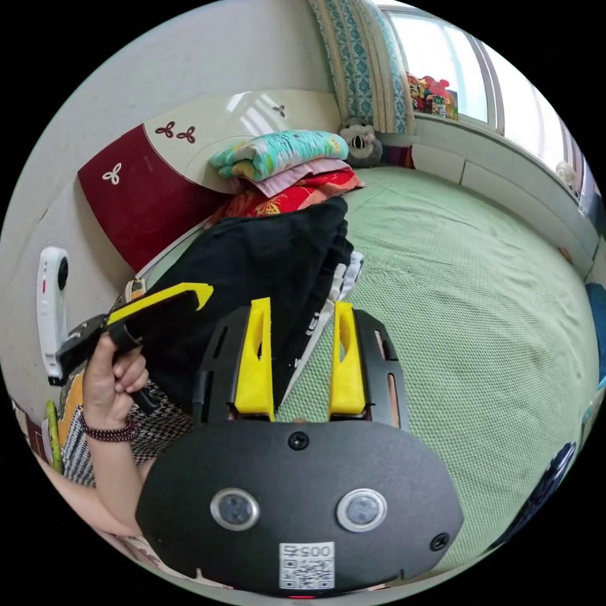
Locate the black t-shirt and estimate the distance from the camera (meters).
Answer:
(265, 253), 0.283 meters

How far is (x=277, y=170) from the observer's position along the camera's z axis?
1.768ft

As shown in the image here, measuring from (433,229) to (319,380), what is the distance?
655mm

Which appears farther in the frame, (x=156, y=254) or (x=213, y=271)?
(x=156, y=254)

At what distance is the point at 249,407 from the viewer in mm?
60

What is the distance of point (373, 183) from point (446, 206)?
0.439 metres

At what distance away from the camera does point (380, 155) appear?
958 mm

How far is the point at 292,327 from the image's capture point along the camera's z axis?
0.251 m

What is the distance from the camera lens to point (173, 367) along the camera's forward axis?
220 mm

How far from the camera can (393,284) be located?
0.400 m

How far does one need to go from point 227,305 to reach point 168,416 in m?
0.716

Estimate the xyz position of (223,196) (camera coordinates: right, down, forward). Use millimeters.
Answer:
(-415, -556, 725)

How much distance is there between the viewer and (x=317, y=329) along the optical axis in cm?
29.2

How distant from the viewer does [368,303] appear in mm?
379

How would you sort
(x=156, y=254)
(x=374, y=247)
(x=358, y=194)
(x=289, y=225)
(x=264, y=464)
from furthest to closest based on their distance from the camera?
(x=358, y=194) → (x=156, y=254) → (x=374, y=247) → (x=289, y=225) → (x=264, y=464)

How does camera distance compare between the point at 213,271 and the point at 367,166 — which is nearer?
the point at 213,271

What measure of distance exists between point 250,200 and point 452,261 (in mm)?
772

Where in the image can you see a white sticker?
[306, 565]

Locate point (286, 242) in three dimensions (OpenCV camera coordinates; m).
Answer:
(-0.033, -0.110, 0.285)
